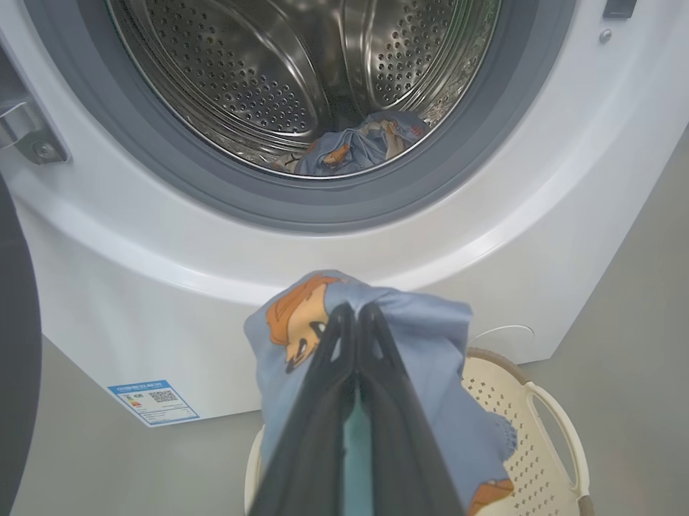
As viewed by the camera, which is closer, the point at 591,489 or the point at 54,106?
the point at 54,106

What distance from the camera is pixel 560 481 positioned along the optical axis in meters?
0.30

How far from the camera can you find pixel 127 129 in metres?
0.25

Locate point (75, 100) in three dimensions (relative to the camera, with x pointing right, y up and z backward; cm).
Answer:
(-17.0, 10.0, -23.2)

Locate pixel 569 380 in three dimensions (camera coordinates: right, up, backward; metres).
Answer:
(0.342, -0.186, -0.495)

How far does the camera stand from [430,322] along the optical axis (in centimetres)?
10.7

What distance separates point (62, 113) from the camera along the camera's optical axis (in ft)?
0.77

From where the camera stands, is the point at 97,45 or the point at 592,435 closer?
the point at 97,45

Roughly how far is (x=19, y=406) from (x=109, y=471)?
329 millimetres

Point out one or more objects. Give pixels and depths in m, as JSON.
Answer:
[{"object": "steel drum", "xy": [252, 72], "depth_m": 0.556}, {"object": "metal hinge", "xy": [15, 132], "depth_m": 0.221}]

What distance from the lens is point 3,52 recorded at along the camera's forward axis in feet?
0.68

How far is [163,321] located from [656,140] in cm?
46.9

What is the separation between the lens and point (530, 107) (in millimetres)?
269

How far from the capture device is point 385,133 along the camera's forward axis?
0.44 meters

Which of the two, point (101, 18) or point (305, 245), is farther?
point (305, 245)

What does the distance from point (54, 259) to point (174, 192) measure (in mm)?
111

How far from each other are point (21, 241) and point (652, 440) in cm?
69.0

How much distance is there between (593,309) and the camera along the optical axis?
585mm
